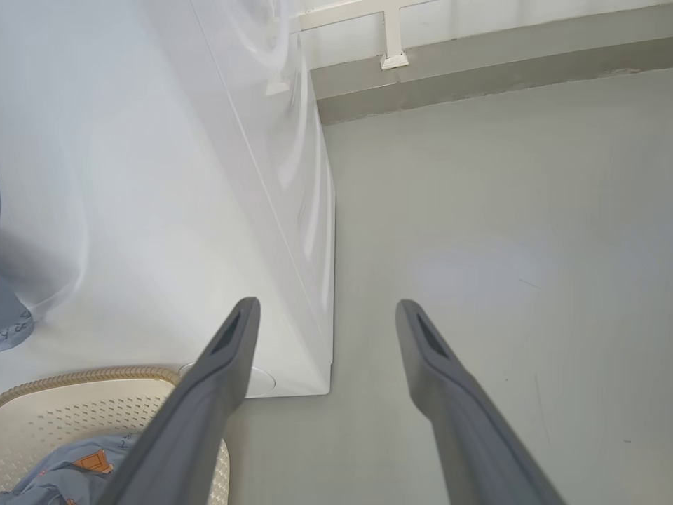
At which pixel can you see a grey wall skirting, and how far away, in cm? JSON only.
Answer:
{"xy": [499, 76], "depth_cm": 69.3}

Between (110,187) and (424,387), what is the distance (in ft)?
0.576

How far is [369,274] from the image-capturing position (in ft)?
1.579

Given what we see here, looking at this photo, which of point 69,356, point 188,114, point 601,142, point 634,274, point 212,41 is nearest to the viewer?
point 188,114

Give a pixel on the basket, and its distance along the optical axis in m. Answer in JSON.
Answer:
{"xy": [78, 413], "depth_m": 0.351}

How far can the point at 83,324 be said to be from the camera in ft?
0.869

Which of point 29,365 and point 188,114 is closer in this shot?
point 188,114

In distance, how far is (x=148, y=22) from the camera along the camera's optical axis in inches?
4.68

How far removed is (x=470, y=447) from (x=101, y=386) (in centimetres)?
37.1

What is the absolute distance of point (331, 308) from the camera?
423mm

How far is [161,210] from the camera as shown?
18.1 cm

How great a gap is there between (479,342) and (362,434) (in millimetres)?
160

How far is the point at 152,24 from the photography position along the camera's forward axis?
0.394 feet

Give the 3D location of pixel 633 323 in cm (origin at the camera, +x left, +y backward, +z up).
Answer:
(-31.0, -36.7, -7.4)

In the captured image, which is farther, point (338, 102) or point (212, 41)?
point (338, 102)

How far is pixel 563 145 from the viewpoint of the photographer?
0.576 meters

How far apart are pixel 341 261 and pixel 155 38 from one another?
403 millimetres

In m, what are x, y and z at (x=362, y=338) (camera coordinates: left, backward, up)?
(-0.031, -0.418, -0.104)

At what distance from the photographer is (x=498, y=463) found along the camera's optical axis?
5.8 centimetres
